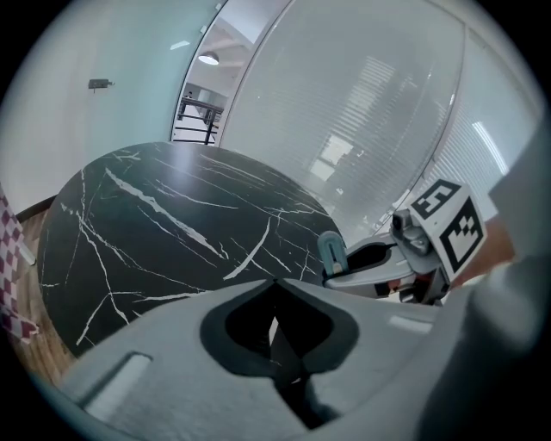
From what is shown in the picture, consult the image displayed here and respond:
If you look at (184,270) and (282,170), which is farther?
(282,170)

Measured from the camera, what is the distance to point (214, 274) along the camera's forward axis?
6.12 inches

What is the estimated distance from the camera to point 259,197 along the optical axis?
0.361 m

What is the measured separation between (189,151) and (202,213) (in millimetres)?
378

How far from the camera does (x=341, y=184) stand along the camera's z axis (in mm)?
582

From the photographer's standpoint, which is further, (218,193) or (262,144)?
(262,144)

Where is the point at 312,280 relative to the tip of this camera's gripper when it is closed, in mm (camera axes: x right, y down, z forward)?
(60, 58, 103)

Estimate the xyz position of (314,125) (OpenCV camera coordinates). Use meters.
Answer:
(0.194, -0.446, 0.536)

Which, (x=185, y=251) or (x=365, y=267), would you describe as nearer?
(x=365, y=267)

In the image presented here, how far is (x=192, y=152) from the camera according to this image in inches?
16.54

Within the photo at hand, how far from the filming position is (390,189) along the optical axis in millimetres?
478

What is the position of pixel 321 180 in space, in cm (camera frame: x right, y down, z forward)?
(23.6, -18.7, 61.8)

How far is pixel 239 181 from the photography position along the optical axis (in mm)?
391

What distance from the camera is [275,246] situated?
0.791ft

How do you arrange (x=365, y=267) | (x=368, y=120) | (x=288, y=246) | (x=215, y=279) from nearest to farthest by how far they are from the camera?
(x=365, y=267) → (x=215, y=279) → (x=288, y=246) → (x=368, y=120)

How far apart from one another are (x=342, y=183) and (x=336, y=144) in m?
0.191

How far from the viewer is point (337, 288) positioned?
0.427 feet

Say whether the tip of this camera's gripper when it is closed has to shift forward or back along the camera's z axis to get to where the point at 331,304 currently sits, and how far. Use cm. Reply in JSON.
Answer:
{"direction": "back", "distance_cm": 4.8}

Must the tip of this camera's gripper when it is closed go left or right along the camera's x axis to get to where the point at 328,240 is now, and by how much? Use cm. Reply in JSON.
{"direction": "right", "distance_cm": 5.6}

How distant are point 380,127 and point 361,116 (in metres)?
0.098

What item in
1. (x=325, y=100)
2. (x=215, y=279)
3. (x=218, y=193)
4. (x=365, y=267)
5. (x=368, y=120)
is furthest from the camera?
(x=325, y=100)

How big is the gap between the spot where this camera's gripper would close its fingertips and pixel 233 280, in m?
0.086

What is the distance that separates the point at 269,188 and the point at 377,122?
1.882ft

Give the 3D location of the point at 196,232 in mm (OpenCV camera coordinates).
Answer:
(-125, 23, 191)

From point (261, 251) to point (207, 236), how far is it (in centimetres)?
9.3

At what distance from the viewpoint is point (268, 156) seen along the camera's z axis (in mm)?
697

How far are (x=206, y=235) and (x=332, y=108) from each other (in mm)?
714
